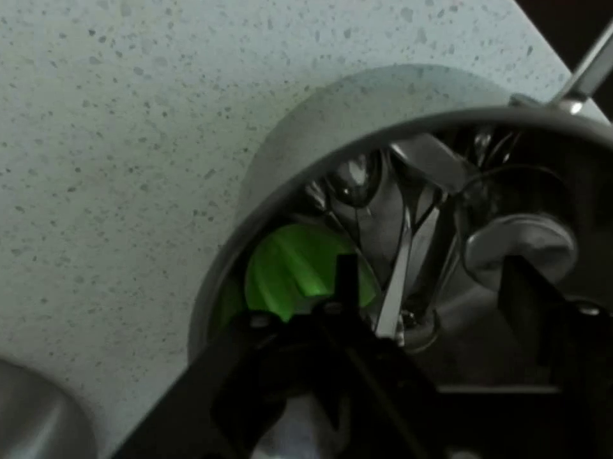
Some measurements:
Point column 441, row 266 lies at a distance from the shiny steel measuring spoon at column 355, row 180 of about 0.067 meters.
The shiny steel measuring spoon at column 355, row 180 is at a depth of 0.219 meters.
The estimated depth of point column 278, row 178 from the camera is 0.127 meters.
Point column 204, row 266 and point column 593, row 377 sit about 0.201 meters from each other.
Given point column 255, row 259 and point column 65, row 433, the farther one from the lens is point column 65, row 433.
Point column 593, row 377 lies at roughly 0.084 meters from the camera.
